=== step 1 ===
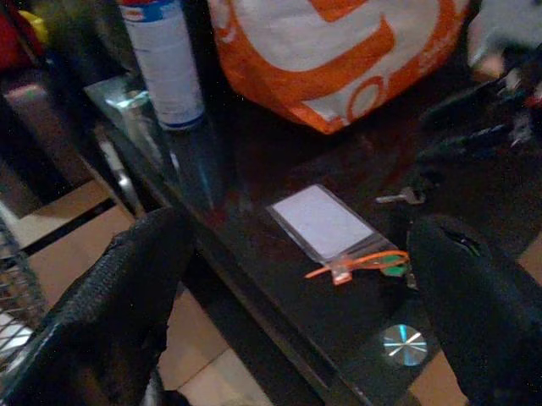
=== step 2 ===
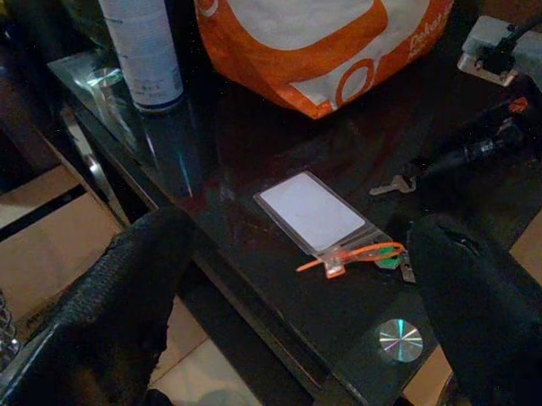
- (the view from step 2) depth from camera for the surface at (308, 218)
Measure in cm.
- 29.0 cm
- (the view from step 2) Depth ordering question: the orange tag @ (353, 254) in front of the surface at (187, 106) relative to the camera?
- Yes
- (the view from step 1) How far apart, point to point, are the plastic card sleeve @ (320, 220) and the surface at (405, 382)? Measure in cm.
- 14.1 cm
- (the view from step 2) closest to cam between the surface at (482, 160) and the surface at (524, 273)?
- The surface at (524, 273)
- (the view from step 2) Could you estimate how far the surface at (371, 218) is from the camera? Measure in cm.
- 29.7 cm
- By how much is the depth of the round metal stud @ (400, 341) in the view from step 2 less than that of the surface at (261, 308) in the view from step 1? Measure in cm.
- 7.5 cm
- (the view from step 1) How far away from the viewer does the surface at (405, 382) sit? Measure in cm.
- 22.7 cm
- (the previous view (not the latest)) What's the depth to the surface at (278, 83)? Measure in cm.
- 35.6 cm
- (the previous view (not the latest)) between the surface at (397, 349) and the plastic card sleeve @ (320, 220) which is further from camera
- The plastic card sleeve @ (320, 220)
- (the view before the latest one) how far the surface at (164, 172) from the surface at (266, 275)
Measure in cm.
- 18.7 cm
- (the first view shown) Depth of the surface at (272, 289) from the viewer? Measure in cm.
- 28.2 cm
